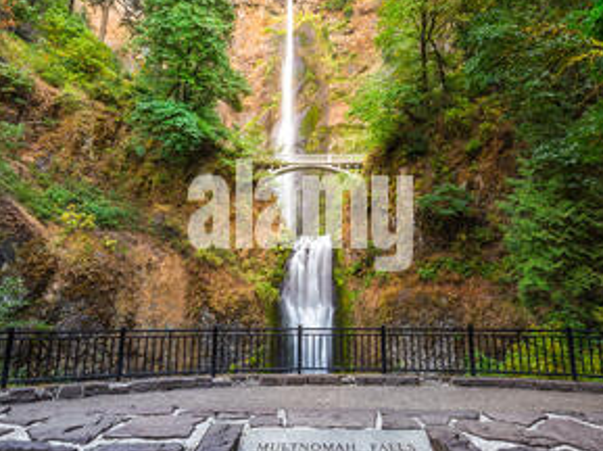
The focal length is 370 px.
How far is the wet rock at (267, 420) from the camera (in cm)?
297.9
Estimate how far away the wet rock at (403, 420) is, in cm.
303.4
